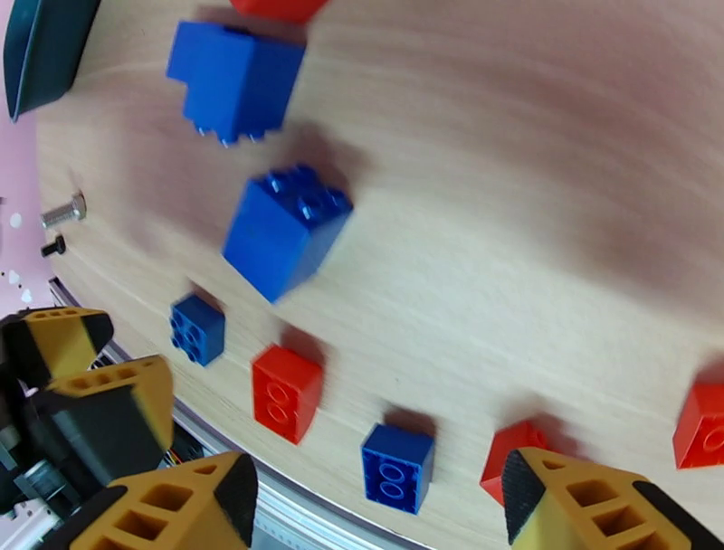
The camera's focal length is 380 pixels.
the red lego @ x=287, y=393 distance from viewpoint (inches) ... 7.1
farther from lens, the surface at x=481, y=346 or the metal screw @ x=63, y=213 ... metal screw @ x=63, y=213
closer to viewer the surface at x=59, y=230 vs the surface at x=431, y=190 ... surface at x=431, y=190
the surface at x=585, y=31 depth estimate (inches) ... 3.3
